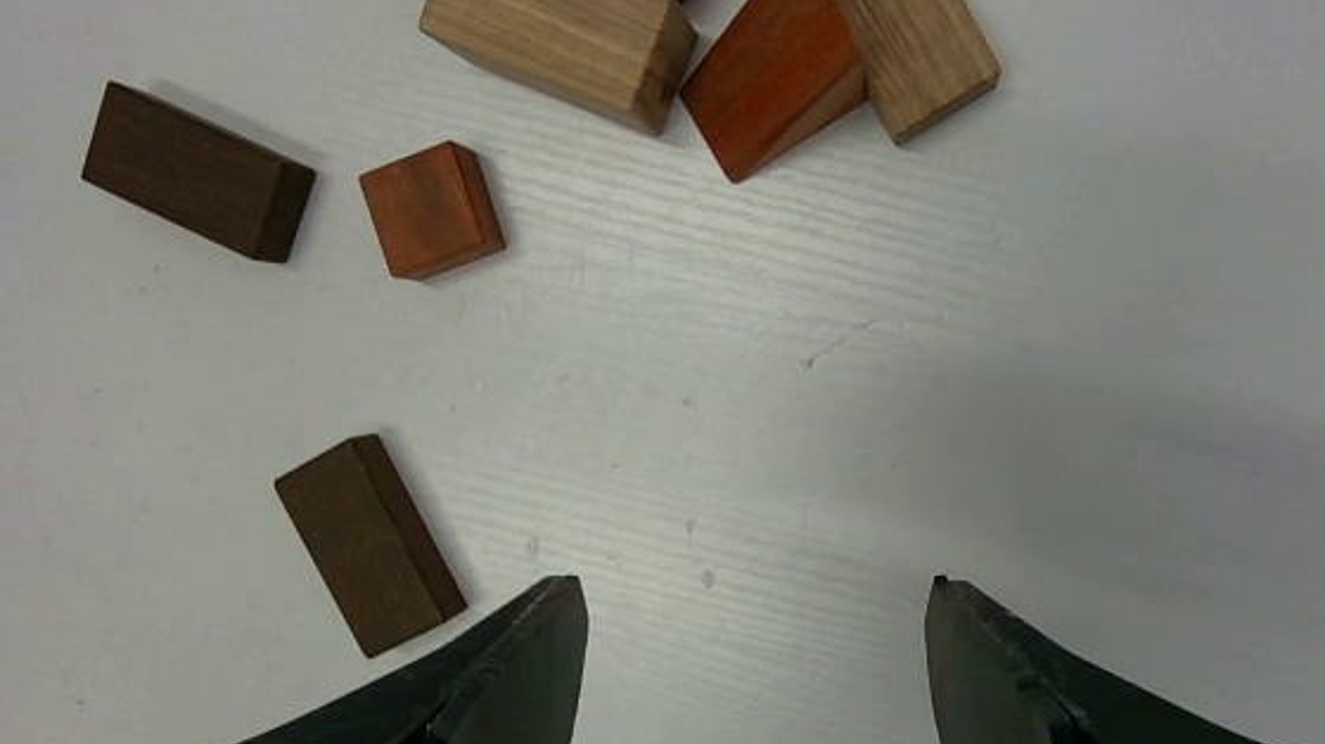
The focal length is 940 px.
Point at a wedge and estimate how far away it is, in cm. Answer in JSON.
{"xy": [776, 77], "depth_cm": 22.3}
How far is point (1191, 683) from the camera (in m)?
0.250
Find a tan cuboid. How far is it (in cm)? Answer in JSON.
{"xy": [558, 24], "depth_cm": 22.3}
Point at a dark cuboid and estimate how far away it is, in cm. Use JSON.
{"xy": [368, 546], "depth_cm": 26.8}
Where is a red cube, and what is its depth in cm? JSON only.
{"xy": [432, 209], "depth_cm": 25.0}
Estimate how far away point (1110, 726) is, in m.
0.084
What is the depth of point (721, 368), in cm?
25.8
